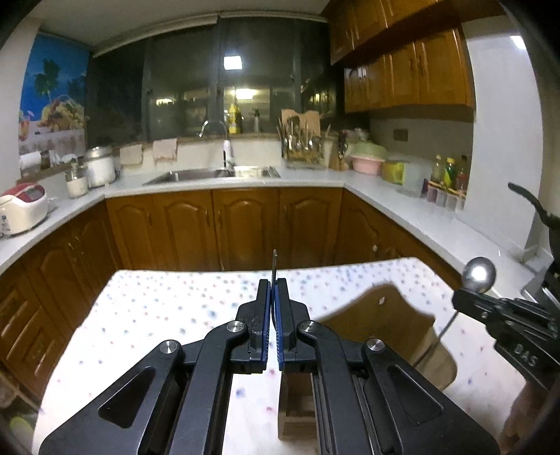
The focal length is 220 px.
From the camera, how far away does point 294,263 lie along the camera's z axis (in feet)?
4.22

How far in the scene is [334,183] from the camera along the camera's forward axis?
110.0 cm

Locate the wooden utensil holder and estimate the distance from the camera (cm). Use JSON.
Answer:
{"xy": [385, 317], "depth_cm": 14.1}

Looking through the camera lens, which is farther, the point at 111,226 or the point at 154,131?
the point at 154,131

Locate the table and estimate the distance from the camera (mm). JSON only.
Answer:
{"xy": [147, 315], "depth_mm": 316}

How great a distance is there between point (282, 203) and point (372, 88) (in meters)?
0.95

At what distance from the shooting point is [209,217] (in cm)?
112.2

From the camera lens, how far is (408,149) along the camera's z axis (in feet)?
3.79

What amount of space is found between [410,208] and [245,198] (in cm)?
77.7

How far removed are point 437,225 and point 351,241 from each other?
500mm

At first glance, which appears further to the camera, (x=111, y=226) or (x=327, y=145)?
(x=327, y=145)

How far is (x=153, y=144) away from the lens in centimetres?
137.7

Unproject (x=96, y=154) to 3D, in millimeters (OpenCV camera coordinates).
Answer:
(-1205, -530, 1074)

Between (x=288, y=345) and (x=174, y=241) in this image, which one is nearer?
(x=288, y=345)

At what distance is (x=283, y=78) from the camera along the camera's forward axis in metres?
1.43

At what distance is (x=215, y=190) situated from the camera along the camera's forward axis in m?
1.06

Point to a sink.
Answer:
(214, 173)

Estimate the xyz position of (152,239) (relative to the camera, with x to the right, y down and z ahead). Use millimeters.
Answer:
(-694, 53, 1142)

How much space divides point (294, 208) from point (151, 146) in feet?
3.91

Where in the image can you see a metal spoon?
(478, 275)

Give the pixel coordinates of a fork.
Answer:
(275, 264)

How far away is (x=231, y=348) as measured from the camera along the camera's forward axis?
6.7cm
